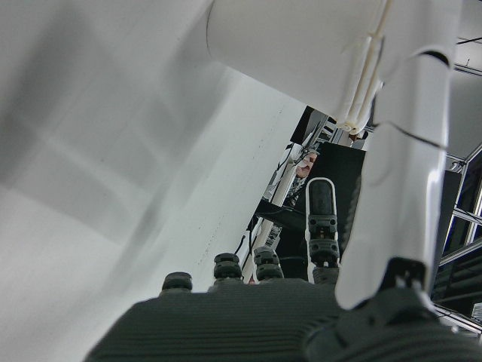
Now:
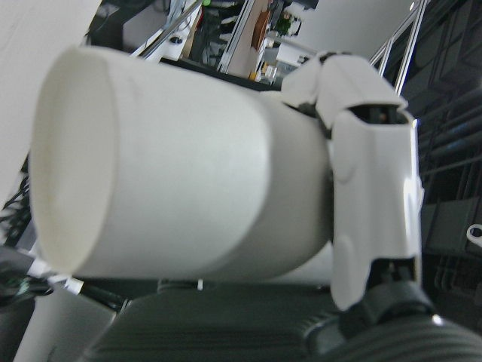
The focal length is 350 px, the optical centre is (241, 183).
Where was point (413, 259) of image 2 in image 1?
on the gripper
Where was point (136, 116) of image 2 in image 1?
out of view
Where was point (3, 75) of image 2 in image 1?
[263, 151]
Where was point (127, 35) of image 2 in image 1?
[309, 123]
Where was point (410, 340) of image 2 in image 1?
on the gripper
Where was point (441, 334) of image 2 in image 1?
on the gripper
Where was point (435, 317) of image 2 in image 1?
on the gripper
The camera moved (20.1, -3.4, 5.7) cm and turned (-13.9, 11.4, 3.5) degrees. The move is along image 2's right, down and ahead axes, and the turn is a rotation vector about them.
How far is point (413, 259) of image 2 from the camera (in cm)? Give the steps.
In image 1: it moves with the camera, so can't triangulate
Depth by eye ≈ 9.6 cm
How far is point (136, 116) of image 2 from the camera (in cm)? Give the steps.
In image 1: out of view, so can't triangulate
Depth by eye ≈ 8.6 cm
